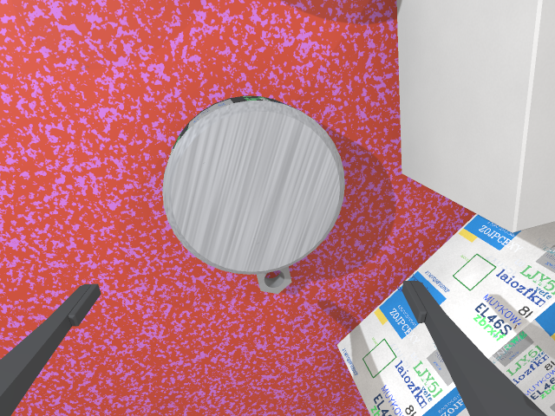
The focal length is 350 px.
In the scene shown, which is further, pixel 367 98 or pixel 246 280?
pixel 246 280

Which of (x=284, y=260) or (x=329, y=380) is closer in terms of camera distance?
(x=284, y=260)

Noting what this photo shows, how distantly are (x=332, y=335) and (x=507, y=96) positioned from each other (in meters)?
0.183

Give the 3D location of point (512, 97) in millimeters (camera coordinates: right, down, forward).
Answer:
(80, -38, 119)

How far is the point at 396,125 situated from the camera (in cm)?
19.7

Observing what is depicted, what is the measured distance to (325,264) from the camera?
22.3 centimetres

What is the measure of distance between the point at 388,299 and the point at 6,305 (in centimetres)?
22.9

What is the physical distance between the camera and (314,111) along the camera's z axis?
0.186m

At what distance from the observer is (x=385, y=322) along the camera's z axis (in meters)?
0.229

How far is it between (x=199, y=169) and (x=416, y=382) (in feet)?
0.526

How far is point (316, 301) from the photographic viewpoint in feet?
0.760

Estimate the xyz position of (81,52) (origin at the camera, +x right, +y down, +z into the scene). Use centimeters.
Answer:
(-8.7, -6.9, 15.6)

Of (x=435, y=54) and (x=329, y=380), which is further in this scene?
(x=329, y=380)

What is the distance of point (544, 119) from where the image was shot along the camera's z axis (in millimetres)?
117

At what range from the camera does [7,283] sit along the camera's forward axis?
0.188 meters

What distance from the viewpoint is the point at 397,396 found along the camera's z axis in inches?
7.61

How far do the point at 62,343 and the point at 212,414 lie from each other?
0.114 m
